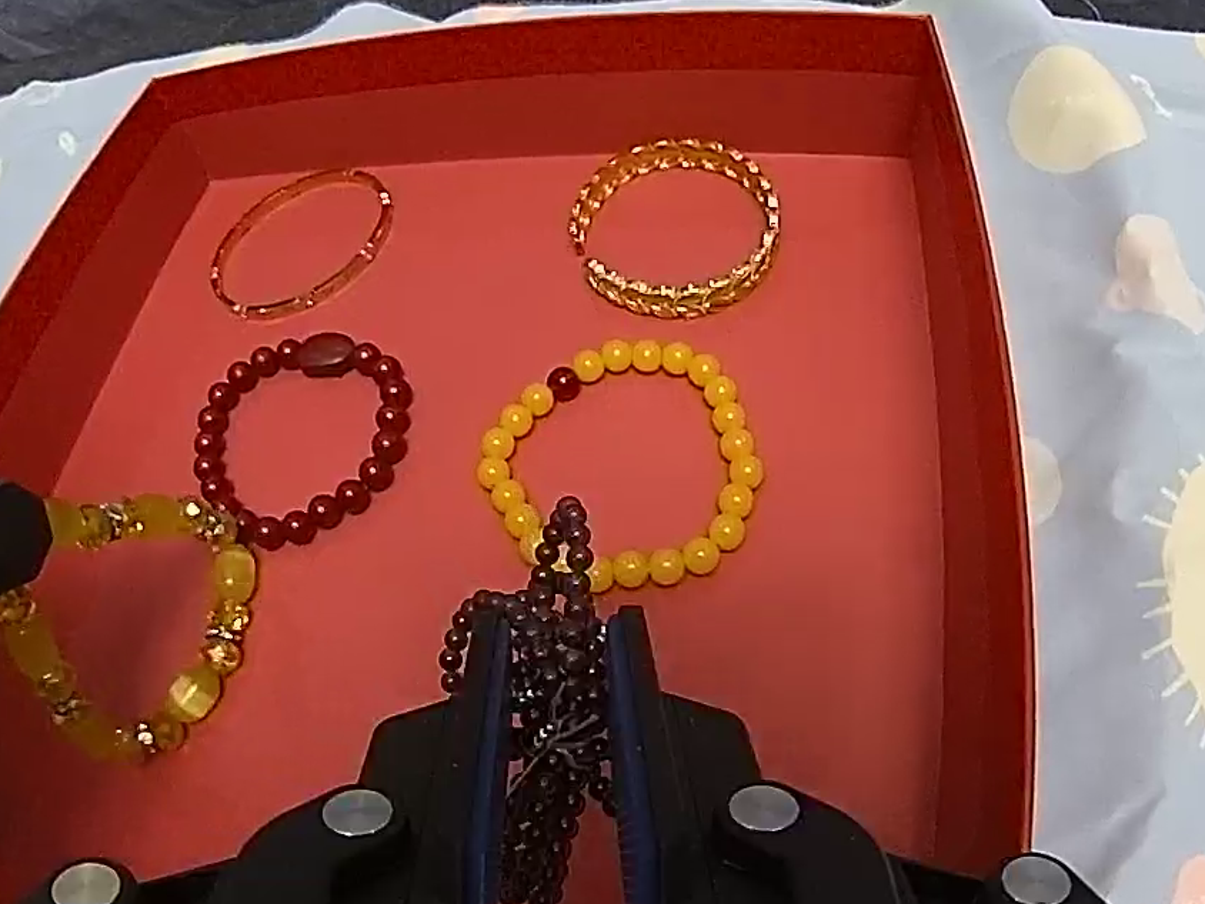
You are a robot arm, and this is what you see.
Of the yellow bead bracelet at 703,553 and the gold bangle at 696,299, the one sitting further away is the gold bangle.
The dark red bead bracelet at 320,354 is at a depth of 23cm.
